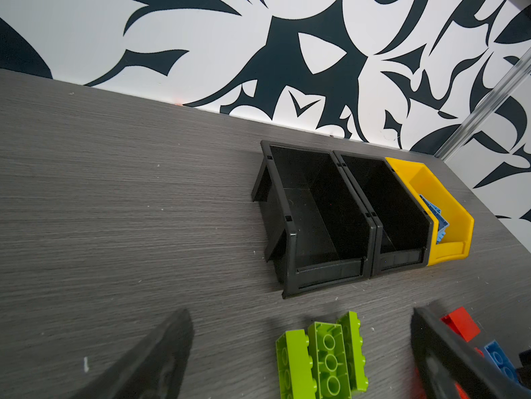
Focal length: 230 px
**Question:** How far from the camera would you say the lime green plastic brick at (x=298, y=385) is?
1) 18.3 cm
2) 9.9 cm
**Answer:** 1) 18.3 cm

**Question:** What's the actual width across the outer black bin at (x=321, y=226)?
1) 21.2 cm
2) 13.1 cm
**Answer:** 2) 13.1 cm

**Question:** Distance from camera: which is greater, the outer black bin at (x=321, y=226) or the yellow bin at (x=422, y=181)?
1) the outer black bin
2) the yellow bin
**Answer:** 2) the yellow bin

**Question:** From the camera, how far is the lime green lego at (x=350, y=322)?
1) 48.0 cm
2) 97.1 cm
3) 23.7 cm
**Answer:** 3) 23.7 cm

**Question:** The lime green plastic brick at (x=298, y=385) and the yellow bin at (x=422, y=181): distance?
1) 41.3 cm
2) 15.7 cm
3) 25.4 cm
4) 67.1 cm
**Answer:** 1) 41.3 cm

